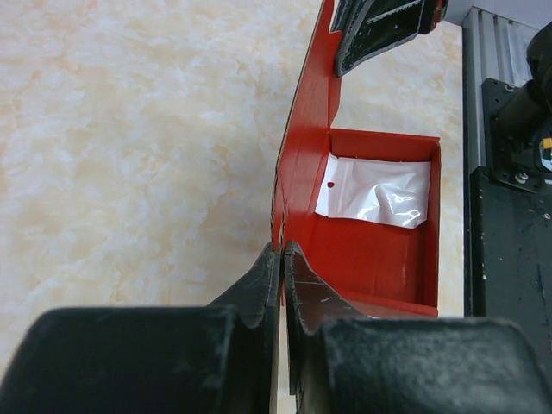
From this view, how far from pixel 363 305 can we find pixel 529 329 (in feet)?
0.748

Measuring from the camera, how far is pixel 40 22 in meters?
0.401

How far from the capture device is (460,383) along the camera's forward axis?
0.097 ft

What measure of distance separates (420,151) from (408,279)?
0.320 ft

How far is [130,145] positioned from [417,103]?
1.199 ft

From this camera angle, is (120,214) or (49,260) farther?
(120,214)

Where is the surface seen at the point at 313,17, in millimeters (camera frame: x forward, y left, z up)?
(511, -51, 290)

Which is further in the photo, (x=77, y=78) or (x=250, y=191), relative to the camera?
(x=77, y=78)

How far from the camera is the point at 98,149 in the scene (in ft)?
1.085

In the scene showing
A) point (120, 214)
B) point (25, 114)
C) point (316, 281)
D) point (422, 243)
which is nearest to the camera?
point (316, 281)

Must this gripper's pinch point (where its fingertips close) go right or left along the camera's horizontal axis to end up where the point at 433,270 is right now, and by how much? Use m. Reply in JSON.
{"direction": "right", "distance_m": 0.090}

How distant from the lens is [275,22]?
487 millimetres

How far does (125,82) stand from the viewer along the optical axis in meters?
0.379

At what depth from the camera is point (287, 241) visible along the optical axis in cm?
14.9

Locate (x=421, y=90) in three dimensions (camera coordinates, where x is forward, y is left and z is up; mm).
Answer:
(472, -199, 166)

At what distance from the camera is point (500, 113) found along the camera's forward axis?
439mm

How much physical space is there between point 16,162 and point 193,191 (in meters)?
0.163

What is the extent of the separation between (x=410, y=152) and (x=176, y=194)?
211 mm

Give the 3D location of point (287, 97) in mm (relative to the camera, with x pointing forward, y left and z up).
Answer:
(415, -9, 135)

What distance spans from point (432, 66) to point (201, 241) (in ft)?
1.433

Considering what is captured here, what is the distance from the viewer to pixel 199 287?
0.284m

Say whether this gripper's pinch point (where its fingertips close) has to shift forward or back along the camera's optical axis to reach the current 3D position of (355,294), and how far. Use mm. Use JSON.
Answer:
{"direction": "forward", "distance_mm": 52}

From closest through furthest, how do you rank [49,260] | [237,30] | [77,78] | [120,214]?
[49,260], [120,214], [77,78], [237,30]

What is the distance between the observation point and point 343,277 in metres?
0.217

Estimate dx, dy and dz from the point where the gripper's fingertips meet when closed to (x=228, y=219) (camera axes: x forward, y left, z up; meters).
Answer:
(0.171, 0.050, 0.008)

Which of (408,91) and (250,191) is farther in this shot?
(408,91)

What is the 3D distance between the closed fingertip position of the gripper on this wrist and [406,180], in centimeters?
14.1
